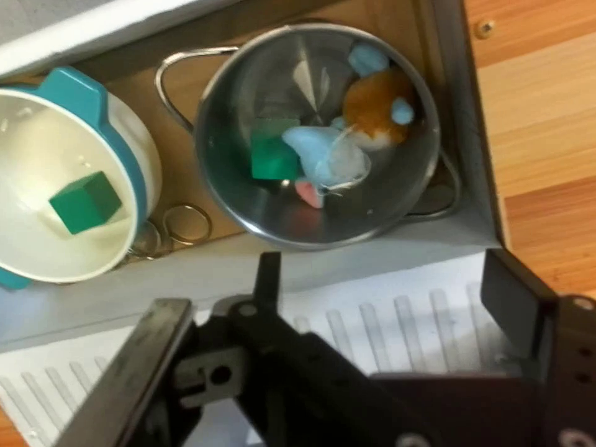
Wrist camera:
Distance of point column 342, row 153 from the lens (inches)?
Somewhere near 10.6 in.
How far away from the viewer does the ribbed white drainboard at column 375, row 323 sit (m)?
0.242 m, roughly.
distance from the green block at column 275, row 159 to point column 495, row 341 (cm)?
It's about 16.2 cm.
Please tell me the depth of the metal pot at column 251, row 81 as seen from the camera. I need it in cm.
Its depth is about 26.5 cm.
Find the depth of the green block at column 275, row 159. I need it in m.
About 0.282 m.
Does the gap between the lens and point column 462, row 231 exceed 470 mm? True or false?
false
